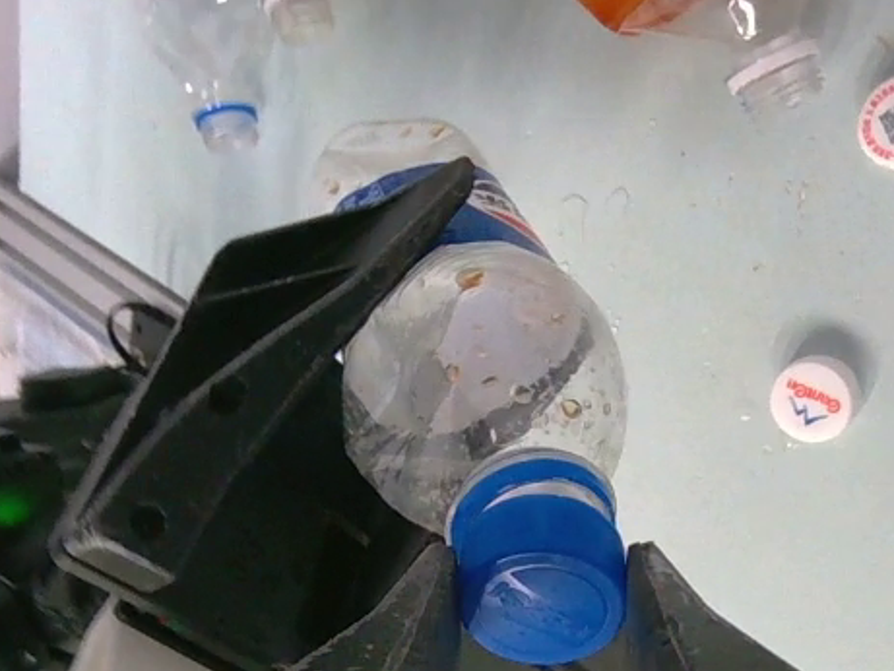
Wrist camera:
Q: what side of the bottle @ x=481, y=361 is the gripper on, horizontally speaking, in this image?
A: Right.
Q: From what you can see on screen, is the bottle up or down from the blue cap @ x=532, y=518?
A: Up.
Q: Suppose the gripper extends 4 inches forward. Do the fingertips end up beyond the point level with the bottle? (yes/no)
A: Yes.
